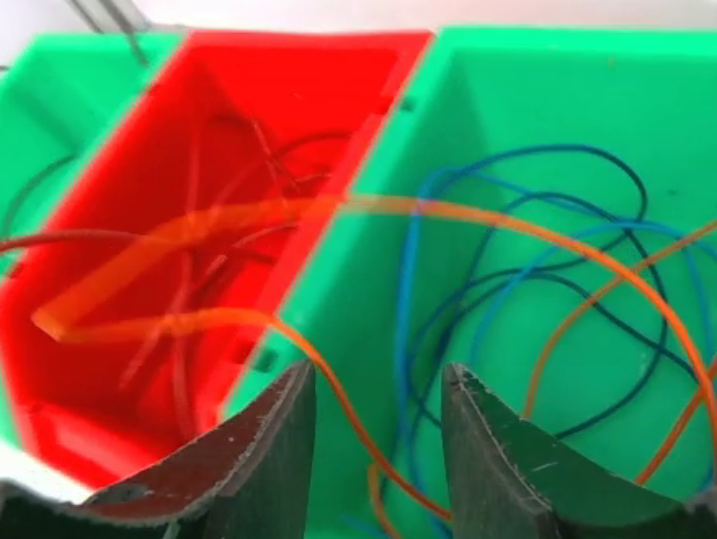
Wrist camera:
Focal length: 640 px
1. Let me know the depth of point (498, 136).
A: 47 centimeters B: 22 centimeters
B
2. distance camera point (286, 485)
A: 19 centimeters B: 36 centimeters C: 10 centimeters D: 66 centimeters
C
3. Find the distance between point (376, 154) and the camera.
A: 20 centimeters B: 7 centimeters C: 32 centimeters D: 12 centimeters
A
4. How much distance separates the camera from point (126, 432)?
A: 22 centimeters B: 39 centimeters
A
